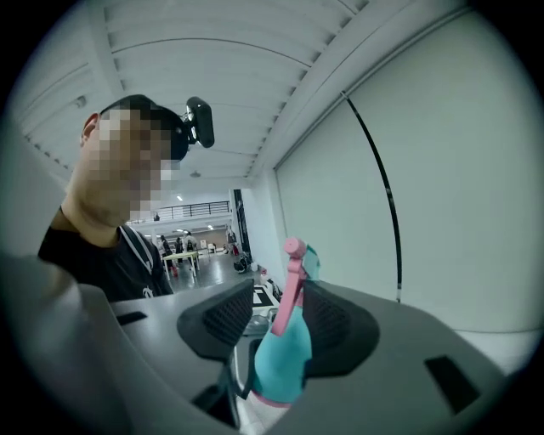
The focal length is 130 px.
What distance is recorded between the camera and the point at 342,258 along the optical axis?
4.406ft

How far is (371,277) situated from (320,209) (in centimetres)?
96.5

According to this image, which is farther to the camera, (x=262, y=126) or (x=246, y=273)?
(x=246, y=273)

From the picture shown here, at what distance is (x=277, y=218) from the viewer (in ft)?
7.92

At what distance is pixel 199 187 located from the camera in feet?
9.19

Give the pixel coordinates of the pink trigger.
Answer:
[293,281]

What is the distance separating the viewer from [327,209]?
1.46 meters

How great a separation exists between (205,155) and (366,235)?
269.2cm

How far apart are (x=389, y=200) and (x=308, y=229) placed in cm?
115.3

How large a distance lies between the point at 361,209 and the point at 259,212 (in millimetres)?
2266

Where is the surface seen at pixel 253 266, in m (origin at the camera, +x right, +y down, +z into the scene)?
(-0.656, 1.467, 3.761)

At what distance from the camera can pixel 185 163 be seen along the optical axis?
6.807 ft

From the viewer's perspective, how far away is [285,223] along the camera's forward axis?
242.3 centimetres

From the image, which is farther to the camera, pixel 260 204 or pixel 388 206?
pixel 260 204

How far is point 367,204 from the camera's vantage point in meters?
1.02

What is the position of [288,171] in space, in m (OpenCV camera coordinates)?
(0.224, -0.793, 2.070)

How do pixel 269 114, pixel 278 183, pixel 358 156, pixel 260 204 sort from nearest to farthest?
1. pixel 358 156
2. pixel 269 114
3. pixel 278 183
4. pixel 260 204

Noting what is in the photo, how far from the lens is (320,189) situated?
1.51 meters
